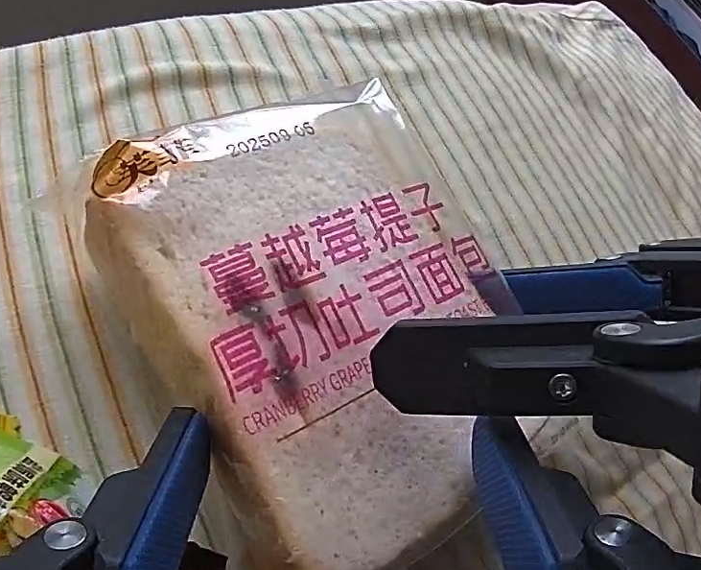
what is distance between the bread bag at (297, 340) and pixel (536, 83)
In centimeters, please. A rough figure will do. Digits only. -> 21
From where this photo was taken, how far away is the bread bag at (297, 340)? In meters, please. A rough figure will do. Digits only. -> 0.12
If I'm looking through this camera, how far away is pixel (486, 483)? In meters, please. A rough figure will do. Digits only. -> 0.10
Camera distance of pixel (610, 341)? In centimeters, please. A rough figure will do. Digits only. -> 9
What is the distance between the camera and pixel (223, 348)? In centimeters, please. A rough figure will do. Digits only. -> 12
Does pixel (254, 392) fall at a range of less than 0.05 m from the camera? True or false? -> False.
